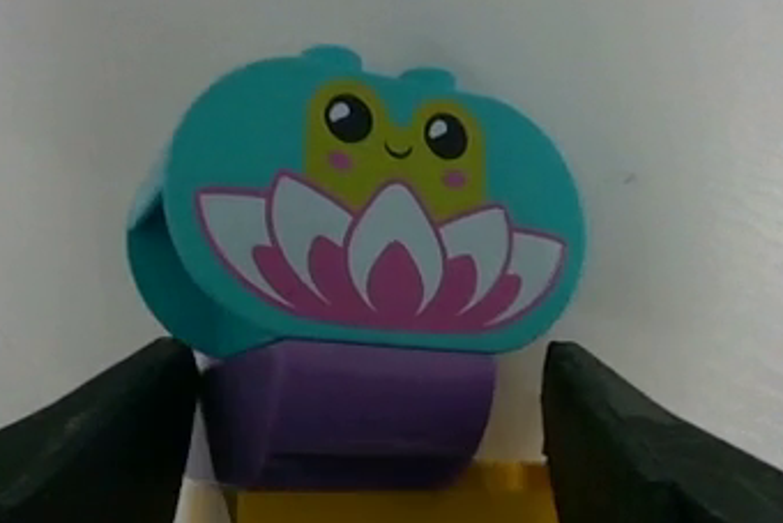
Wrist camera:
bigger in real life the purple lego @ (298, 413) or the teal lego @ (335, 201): the teal lego
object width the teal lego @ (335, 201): 40 mm
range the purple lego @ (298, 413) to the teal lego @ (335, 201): 28 mm
